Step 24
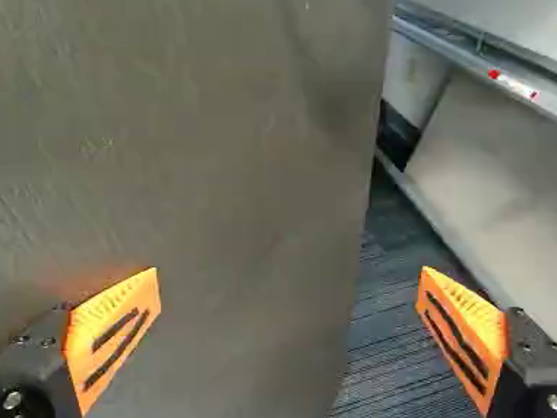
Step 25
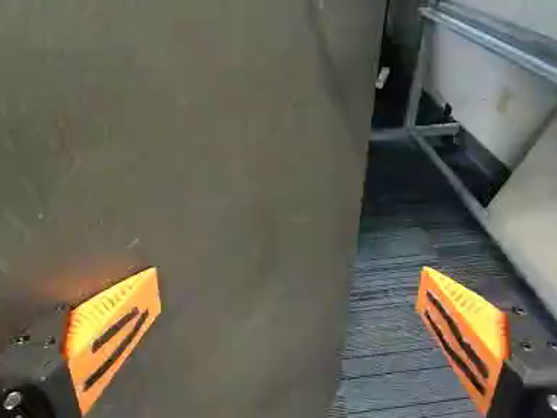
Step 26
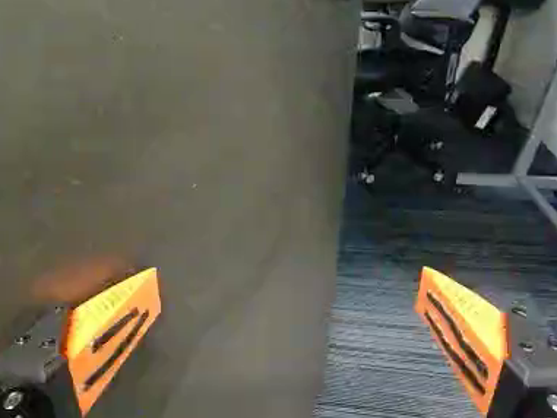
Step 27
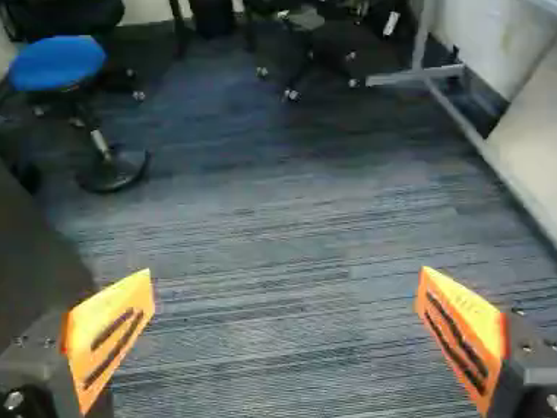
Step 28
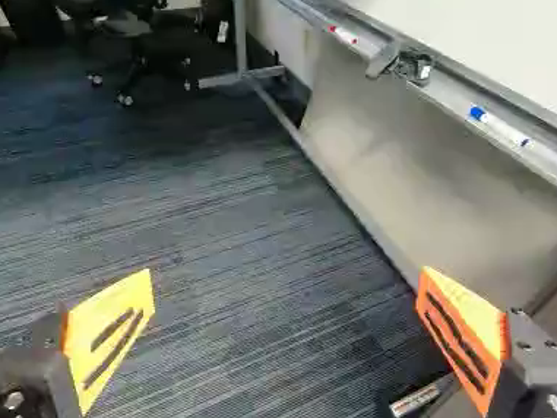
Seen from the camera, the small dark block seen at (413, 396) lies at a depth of 816 mm.
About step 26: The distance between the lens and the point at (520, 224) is 1483 mm.
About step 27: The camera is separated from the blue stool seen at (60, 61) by 1162 mm.
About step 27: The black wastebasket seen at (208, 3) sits 2532 mm from the camera.
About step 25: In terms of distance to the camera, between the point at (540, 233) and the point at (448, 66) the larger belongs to the point at (448, 66).
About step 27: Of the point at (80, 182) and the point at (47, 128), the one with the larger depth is the point at (47, 128).
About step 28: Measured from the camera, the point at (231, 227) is 1322 mm away.
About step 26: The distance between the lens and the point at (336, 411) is 919 mm.
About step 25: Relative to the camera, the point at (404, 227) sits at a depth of 1384 mm.
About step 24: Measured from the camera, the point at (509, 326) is 129 mm away.
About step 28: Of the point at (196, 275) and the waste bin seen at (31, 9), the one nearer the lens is the point at (196, 275).
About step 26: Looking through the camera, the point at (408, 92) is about 1613 mm away.
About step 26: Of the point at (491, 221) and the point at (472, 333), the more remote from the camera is the point at (491, 221).
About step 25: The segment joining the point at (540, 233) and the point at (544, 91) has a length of 531 mm.
